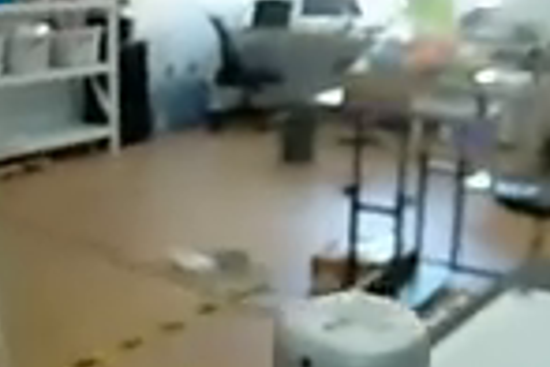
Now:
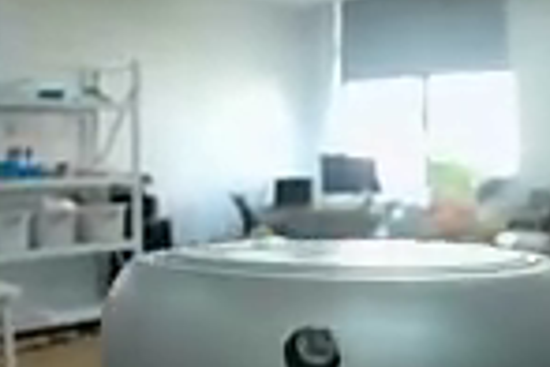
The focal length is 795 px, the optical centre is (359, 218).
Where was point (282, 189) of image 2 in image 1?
[261, 9]
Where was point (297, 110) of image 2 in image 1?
out of view
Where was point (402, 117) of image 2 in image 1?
out of view
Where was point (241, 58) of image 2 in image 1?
out of view
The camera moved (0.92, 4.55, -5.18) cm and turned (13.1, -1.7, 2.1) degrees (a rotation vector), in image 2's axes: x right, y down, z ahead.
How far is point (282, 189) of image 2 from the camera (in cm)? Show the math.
Same point in image 1: (261, 9)
Lens distortion: too large to triangulate
Estimated depth ≈ 600.4 cm
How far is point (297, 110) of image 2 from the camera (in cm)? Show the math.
Same point in image 1: out of view, so can't triangulate
Estimated depth ≈ 630.0 cm
